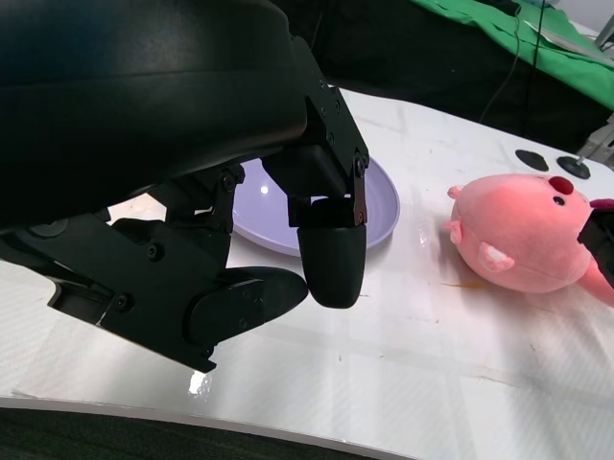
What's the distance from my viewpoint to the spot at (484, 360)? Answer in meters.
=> 0.297 m.
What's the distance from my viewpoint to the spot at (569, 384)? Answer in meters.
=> 0.305 m.
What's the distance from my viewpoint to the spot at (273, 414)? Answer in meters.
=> 0.224 m.
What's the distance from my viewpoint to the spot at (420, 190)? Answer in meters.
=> 0.442 m.
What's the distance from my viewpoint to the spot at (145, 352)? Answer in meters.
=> 0.227 m.
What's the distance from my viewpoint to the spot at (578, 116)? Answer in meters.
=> 0.882 m.
